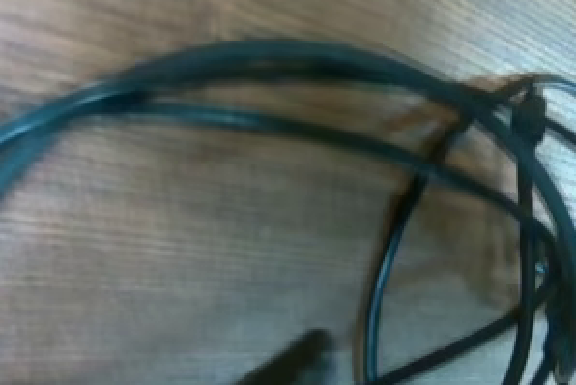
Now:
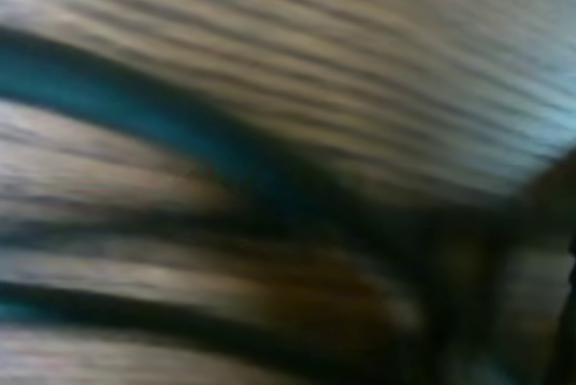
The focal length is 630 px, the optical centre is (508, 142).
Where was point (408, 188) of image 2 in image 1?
[391, 109]
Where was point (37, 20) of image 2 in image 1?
[215, 7]
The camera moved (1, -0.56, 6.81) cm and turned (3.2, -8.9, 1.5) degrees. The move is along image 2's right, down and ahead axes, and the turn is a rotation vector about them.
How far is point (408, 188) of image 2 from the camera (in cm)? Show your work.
Match in image 1: (391, 109)
Lens distortion: small
Without the rotation = (391, 109) rotated by (-3.2, 8.9, -1.5) degrees = (490, 146)
Parallax in x = 490 - 408 = 82 px
Pixels from centre = 490 - 508 = -18 px
Depth = (focal length · move right - pixels from centre · move ahead) / parallax = (630 · 1 - (-18) · 6.81) / 82 = (630 - (-122.58)) / 82 = 752.58 / 82 = 9.2 cm
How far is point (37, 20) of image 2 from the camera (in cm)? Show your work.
Match in image 1: (215, 7)
Lens distortion: too large to triangulate
Estimated depth ≈ 6.4 cm
